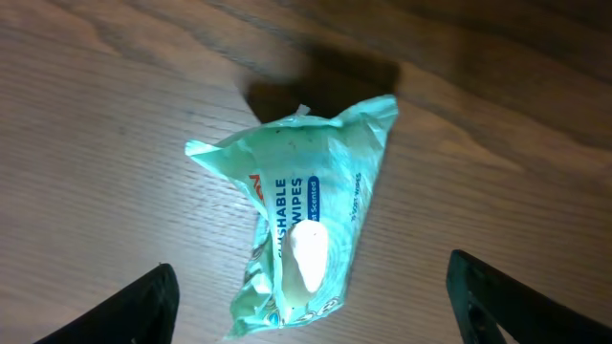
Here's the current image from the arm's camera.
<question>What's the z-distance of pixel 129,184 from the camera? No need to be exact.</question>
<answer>Approximately 17 cm</answer>
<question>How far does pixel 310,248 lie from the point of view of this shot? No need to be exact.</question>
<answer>Approximately 11 cm</answer>
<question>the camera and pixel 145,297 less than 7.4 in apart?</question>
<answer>Yes</answer>
